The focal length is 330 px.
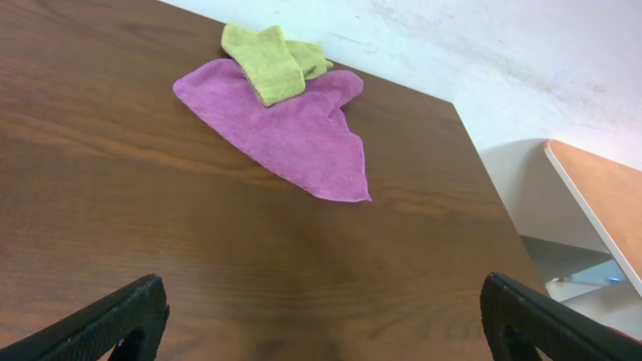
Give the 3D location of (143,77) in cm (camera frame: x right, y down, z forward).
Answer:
(-23.4, -13.6, 43.4)

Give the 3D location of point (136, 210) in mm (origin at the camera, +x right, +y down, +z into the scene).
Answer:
(-183, 31, 328)

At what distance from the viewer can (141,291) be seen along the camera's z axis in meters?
0.086

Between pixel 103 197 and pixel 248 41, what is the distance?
0.339 meters

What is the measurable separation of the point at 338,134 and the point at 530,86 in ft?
1.769

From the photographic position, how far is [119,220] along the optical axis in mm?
315

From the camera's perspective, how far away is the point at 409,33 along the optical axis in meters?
0.641

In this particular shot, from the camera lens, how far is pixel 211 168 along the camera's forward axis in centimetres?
39.4

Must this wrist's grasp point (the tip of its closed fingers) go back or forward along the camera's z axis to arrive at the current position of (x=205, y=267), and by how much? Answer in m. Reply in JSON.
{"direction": "forward", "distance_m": 0.228}

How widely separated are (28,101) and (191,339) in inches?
12.12

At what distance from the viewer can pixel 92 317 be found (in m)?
0.071

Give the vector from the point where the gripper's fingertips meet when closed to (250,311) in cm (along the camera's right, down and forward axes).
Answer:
(-6.6, 9.4, 22.1)

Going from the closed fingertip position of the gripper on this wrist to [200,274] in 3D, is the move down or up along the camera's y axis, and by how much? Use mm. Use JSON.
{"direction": "down", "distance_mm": 58}

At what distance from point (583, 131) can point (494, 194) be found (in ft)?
1.556

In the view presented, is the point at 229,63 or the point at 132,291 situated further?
the point at 229,63

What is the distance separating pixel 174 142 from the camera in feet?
1.293

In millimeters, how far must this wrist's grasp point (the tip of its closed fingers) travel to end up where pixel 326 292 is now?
282

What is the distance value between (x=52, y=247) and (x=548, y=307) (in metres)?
0.351

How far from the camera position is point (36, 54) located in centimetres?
38.6

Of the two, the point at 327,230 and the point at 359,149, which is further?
the point at 359,149

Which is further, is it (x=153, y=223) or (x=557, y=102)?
(x=557, y=102)

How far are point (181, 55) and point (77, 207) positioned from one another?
283 mm

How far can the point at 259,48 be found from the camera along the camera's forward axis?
1.685 ft

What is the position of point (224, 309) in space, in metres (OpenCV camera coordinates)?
(-0.089, 0.124, 0.308)

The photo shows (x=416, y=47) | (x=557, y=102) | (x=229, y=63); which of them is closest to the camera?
(x=229, y=63)

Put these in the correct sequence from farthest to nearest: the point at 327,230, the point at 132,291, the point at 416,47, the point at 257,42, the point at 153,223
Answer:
1. the point at 416,47
2. the point at 257,42
3. the point at 327,230
4. the point at 153,223
5. the point at 132,291

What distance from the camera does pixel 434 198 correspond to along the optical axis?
54.3cm
